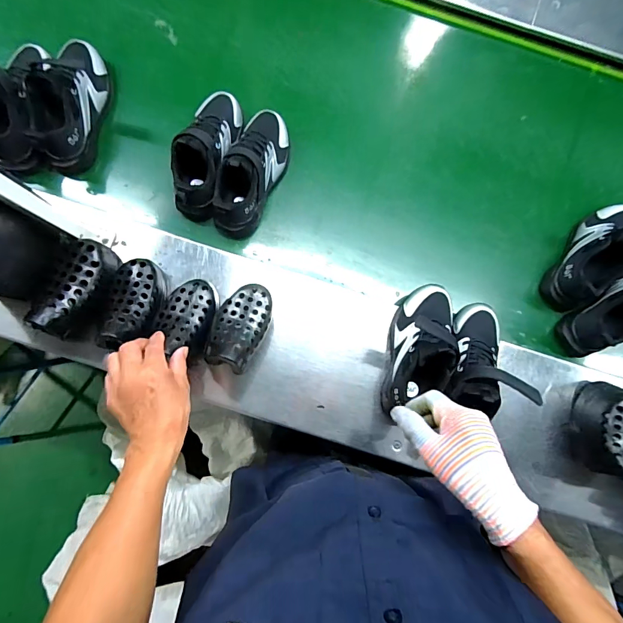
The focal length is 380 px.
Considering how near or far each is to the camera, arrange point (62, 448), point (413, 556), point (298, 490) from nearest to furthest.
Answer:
point (413, 556) → point (298, 490) → point (62, 448)

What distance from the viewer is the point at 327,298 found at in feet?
2.110

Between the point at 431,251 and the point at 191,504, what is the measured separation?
0.846 meters

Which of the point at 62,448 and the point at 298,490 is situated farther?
the point at 62,448

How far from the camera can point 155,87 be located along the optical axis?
2.190ft

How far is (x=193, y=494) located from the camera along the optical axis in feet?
3.215

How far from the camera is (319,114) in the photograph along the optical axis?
0.672m

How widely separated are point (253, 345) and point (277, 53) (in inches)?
21.31

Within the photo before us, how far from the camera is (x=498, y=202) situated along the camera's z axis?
0.679 metres

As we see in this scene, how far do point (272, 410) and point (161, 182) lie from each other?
0.436m

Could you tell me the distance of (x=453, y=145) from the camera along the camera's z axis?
68.3 centimetres

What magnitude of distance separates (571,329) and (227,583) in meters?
0.627

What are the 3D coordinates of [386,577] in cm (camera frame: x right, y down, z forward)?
(5.4, 19.4, 27.7)

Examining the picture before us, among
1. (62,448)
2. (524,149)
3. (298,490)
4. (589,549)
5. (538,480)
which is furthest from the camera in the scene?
(62,448)

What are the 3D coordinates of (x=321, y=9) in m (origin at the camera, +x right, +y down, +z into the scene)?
(0.019, -0.556, 0.700)

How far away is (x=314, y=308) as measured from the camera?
63.8cm

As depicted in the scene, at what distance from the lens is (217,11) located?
69.3cm

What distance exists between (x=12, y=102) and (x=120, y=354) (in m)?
0.452

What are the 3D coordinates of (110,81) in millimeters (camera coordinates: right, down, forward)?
(-345, -396, 654)

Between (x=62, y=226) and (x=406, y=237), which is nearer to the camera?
(x=62, y=226)

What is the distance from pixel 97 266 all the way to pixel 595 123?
88.8cm

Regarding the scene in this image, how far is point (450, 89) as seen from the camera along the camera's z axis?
67.4 cm

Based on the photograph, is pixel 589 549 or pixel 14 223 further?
pixel 589 549
